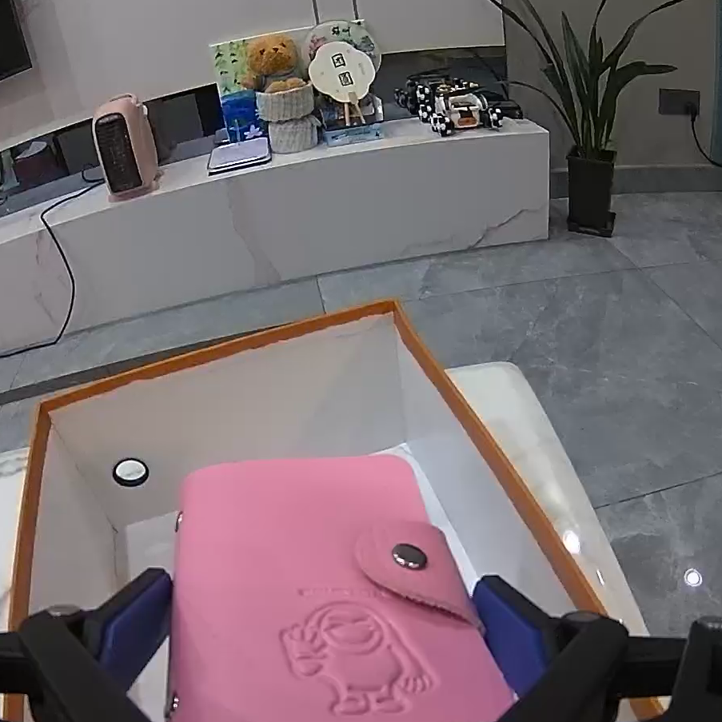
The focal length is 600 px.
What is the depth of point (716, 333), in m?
1.068
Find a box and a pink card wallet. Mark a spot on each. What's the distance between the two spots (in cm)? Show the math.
Box: pixel (351, 380), depth ≈ 35.6 cm
Pink card wallet: pixel (306, 633), depth ≈ 12.1 cm
Gap across the image ≈ 7.8 cm
Depth gap = 35.6 − 12.1 = 23.5 cm
Total distance = √(gap across the image² + depth gap²) = √(7.8² + 23.5²) = 24.8 cm
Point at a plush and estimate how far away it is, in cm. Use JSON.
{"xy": [271, 55], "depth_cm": 120.2}
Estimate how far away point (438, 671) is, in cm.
11.6
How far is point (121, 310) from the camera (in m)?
1.427
